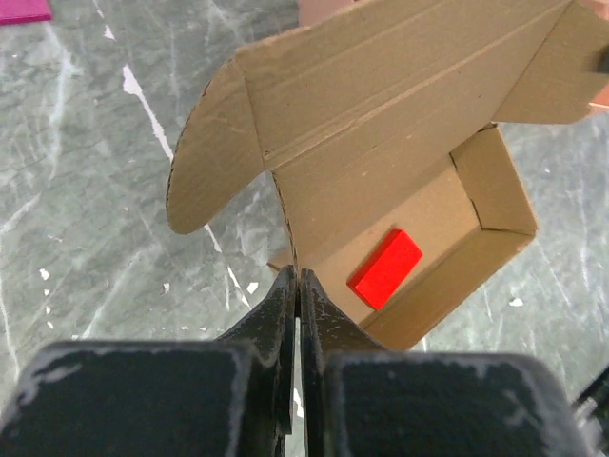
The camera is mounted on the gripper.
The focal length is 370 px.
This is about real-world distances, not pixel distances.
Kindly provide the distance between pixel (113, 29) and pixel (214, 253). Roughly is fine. About 17 centimeters
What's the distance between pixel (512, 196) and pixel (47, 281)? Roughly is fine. About 34 centimeters
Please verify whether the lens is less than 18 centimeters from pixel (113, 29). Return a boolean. False
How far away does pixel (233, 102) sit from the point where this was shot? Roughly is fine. About 10 centimeters
